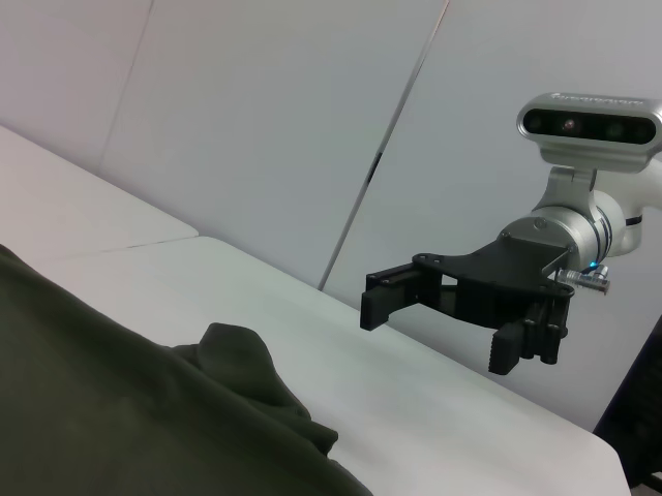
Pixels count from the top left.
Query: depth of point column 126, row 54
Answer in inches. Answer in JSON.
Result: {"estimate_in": 35.5}
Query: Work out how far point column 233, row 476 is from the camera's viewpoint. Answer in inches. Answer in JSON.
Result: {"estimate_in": 15.7}
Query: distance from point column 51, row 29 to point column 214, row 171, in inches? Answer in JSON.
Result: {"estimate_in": 12.9}
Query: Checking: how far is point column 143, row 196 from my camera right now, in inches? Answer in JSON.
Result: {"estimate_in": 36.4}
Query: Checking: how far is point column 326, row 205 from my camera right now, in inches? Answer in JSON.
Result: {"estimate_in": 32.9}
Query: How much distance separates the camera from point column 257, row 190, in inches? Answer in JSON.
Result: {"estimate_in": 34.1}
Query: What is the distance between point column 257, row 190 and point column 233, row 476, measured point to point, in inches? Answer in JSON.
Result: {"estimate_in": 20.5}
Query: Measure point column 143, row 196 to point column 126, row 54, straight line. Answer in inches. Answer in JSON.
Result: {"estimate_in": 8.0}
